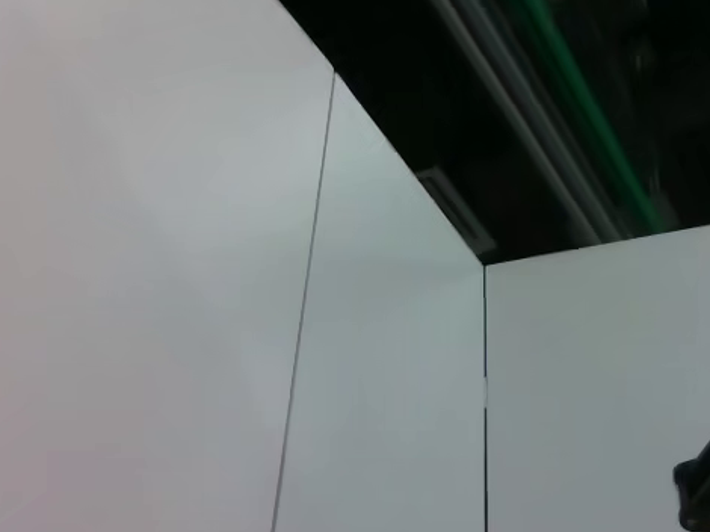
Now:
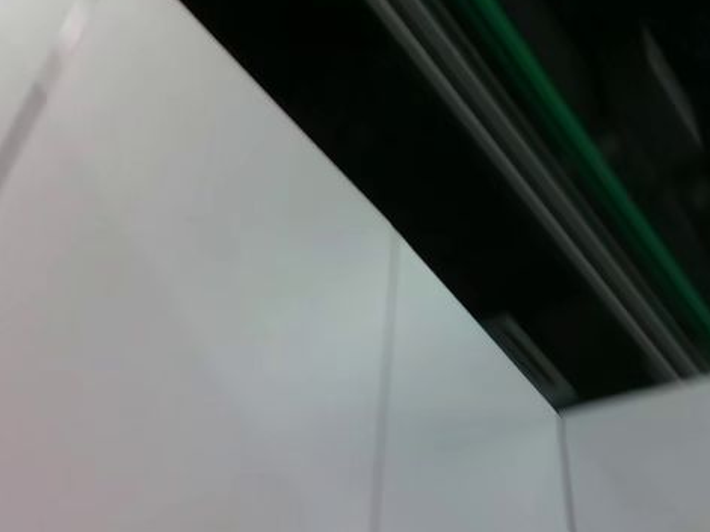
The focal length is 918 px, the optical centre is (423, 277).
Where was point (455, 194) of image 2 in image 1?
[393, 35]
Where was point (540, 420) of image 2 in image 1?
[464, 271]
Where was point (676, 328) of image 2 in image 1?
[601, 191]
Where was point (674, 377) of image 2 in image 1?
[595, 240]
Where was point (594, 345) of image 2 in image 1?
[520, 203]
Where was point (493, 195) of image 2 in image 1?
[432, 40]
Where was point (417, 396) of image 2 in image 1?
[345, 239]
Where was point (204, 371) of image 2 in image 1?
[124, 195]
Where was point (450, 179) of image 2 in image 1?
[390, 19]
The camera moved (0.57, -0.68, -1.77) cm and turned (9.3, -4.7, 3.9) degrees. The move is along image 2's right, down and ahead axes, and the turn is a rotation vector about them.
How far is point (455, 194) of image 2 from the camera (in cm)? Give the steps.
Same point in image 1: (393, 35)
Lens distortion: small
Corrected for the turn = (393, 35) rotated by (-9.3, 4.7, -3.9) degrees = (457, 189)
Disparity in y = 189 - 194 = -5 px, too small to triangulate
Depth: about 268.9 cm
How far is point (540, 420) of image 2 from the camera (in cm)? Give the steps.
Same point in image 1: (464, 271)
Lens distortion: small
Corrected for the turn = (464, 271) rotated by (-9.3, 4.7, -3.9) degrees = (546, 416)
Disparity in x = 546 - 540 = 6 px, too small to triangulate
Depth: about 121.9 cm
